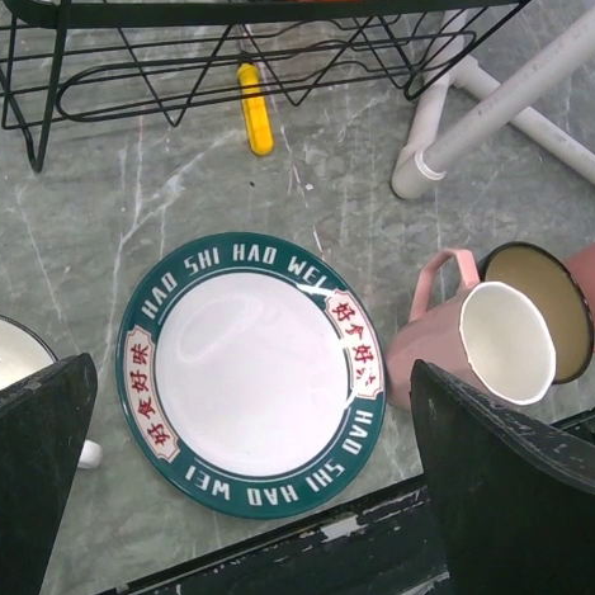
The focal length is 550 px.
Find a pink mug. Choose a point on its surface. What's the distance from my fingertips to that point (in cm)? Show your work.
Where the fingertips would meet: pixel (251, 371), depth ~ 14.9 cm
Pink mug: pixel (478, 335), depth ~ 40.4 cm
Ahead = object depth - fingertip depth = 40.4 - 14.9 = 25.5 cm
Right of the fingertips ~ 15.7 cm
Down from the fingertips ~ 0.4 cm
Distance = sqrt(ahead**2 + right**2 + down**2) = sqrt(25.5**2 + 15.7**2 + 0.4**2) = 29.9 cm
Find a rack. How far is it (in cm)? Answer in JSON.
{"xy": [86, 62], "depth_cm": 42.7}
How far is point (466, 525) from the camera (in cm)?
10.6
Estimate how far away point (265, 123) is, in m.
0.462
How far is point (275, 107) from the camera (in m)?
0.493
